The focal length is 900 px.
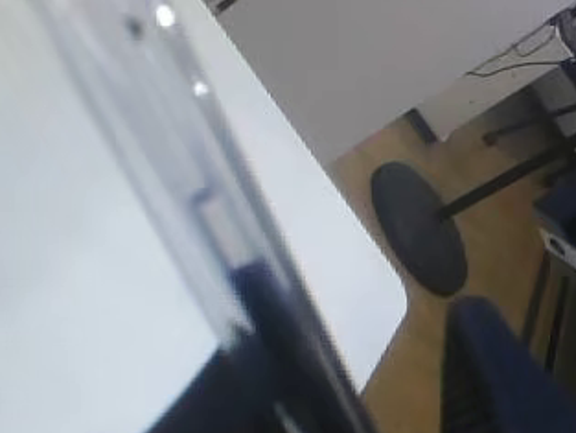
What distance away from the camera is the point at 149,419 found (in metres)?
0.483

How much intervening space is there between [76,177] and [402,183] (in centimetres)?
212.7

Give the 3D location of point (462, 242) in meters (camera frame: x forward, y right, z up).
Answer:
(2.724, 0.528, -0.079)

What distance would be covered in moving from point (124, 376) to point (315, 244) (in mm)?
238

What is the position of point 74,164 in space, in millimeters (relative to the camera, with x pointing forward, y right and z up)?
(533, -123, 30)

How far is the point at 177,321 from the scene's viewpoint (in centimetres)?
53.4

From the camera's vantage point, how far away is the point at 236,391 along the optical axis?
3.77 inches

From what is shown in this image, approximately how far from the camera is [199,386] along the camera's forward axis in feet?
0.319

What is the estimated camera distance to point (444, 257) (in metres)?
2.567

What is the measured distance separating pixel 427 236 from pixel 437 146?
21.45 inches

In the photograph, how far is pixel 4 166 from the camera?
492 millimetres

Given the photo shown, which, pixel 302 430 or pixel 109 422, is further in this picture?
pixel 109 422

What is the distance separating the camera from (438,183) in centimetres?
284.7

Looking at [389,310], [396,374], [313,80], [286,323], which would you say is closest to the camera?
[286,323]

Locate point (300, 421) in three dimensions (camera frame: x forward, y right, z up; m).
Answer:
(0.094, 0.001, -0.020)

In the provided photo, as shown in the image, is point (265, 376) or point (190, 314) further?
point (190, 314)

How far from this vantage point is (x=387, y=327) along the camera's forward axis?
28.00 inches

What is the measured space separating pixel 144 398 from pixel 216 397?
40.6 cm

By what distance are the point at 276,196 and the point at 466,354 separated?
22.91 inches

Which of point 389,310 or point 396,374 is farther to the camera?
point 396,374

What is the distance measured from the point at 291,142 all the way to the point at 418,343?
156.5 centimetres

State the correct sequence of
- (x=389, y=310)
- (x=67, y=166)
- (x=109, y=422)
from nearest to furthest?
(x=109, y=422) → (x=67, y=166) → (x=389, y=310)

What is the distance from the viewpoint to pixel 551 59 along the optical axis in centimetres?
273.4
